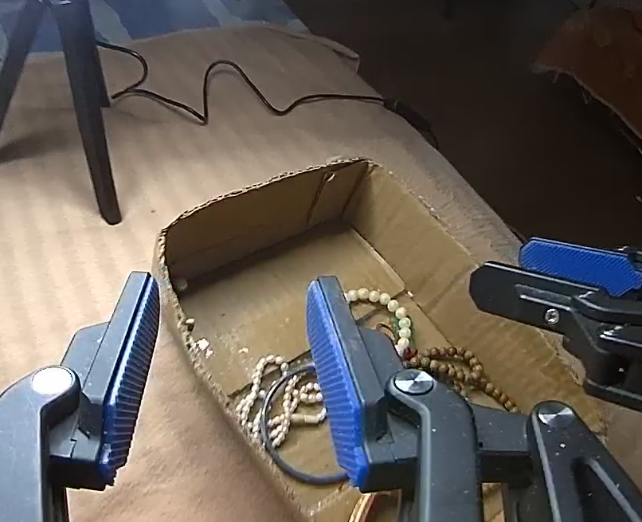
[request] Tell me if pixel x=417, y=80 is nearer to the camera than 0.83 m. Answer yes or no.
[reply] No.
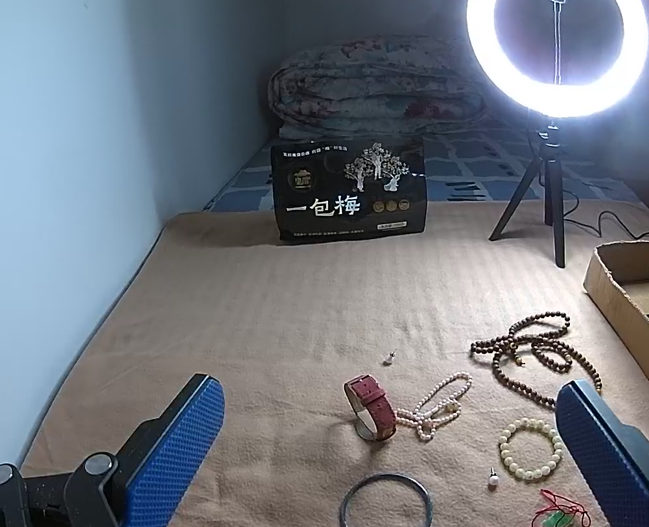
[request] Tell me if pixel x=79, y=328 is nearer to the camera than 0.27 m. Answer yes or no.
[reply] No.
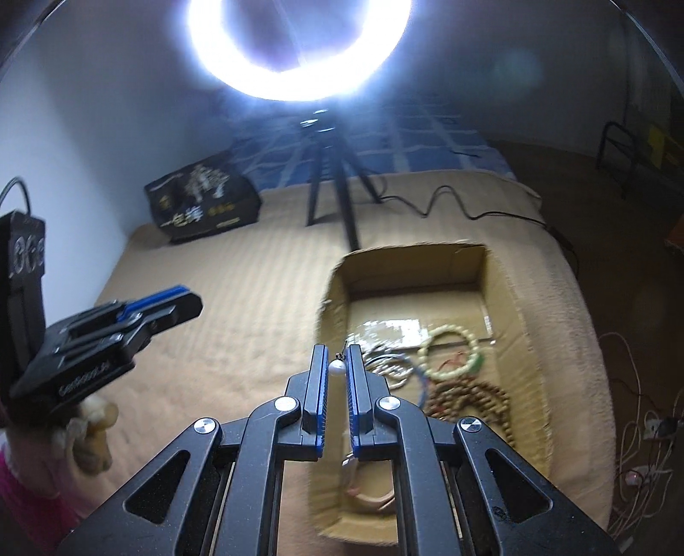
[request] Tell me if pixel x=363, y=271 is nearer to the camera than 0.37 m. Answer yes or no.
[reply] Yes.
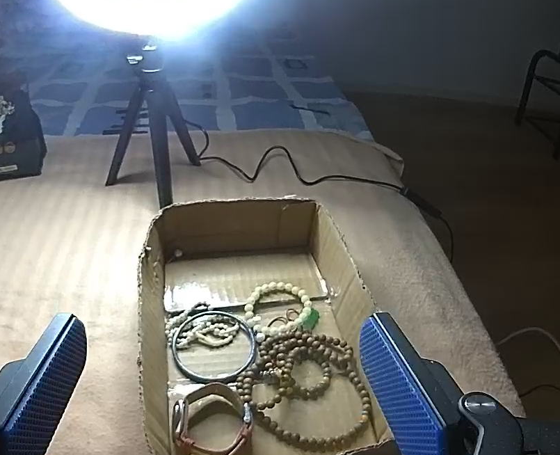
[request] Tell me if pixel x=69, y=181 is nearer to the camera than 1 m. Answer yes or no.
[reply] Yes.
